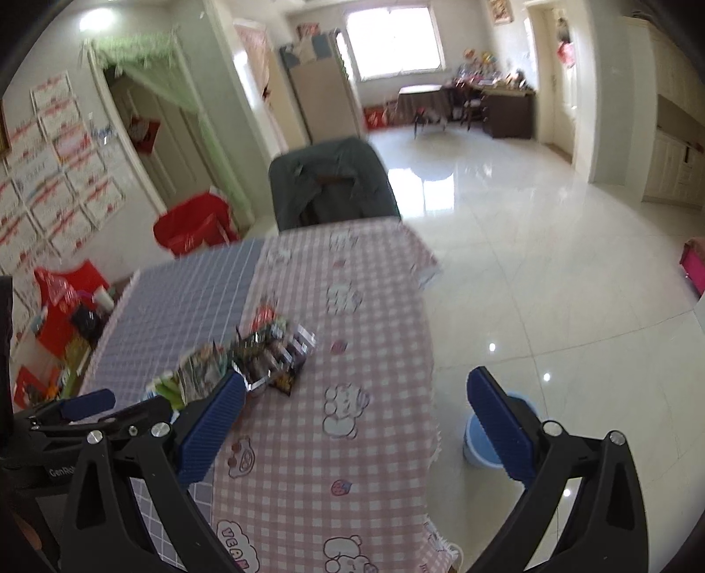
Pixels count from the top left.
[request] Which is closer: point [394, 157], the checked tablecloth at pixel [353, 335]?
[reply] the checked tablecloth at pixel [353, 335]
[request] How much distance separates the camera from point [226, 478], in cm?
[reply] 29.5 cm
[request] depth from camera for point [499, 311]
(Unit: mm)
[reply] 1191 mm
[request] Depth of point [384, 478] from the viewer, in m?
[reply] 0.269 m
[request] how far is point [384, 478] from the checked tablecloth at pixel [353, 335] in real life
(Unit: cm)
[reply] 22.3 cm
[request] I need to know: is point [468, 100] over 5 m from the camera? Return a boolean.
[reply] false
